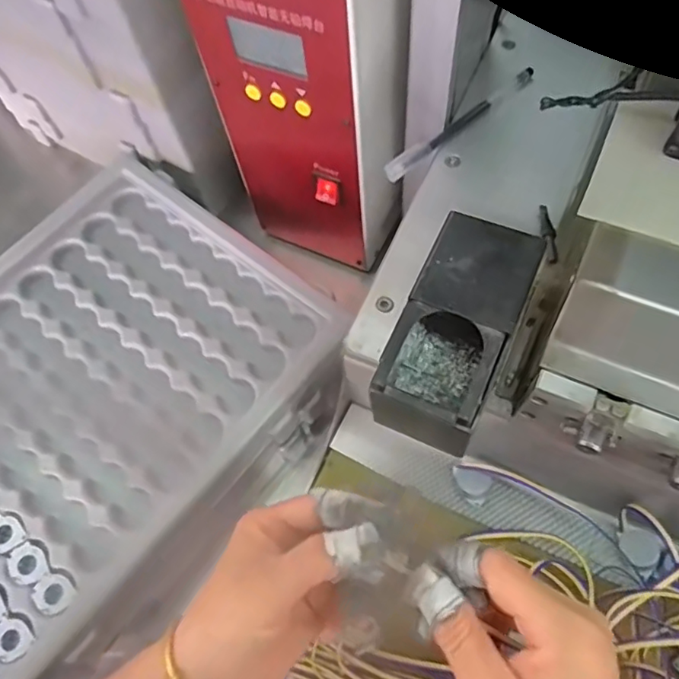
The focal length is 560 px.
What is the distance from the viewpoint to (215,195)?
0.586m

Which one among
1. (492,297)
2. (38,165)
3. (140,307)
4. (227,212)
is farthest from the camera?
(38,165)

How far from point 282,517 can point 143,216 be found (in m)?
0.350

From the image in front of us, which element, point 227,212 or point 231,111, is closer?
point 231,111

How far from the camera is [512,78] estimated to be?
0.429m

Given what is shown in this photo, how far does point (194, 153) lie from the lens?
1.725ft

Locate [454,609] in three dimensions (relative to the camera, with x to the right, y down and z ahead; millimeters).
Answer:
(47, 111, 232)

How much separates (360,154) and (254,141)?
0.094 meters

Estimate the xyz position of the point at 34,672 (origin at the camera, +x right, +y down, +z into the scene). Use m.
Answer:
(-0.192, 0.210, 0.356)

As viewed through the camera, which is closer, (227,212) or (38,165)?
(227,212)

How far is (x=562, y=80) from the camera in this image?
16.89 inches

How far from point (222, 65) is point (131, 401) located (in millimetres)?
258

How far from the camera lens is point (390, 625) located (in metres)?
0.377

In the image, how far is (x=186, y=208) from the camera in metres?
0.525

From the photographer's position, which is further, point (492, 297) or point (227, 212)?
point (227, 212)

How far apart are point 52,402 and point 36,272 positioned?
128 millimetres

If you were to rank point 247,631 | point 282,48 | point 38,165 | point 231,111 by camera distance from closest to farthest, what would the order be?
point 247,631
point 282,48
point 231,111
point 38,165

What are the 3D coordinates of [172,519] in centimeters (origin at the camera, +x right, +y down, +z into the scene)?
(-11.6, 12.5, 39.1)

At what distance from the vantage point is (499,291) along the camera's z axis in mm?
283

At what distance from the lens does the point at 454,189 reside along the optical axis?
1.310 feet

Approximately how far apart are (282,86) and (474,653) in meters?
0.344

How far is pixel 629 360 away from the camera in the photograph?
389 mm
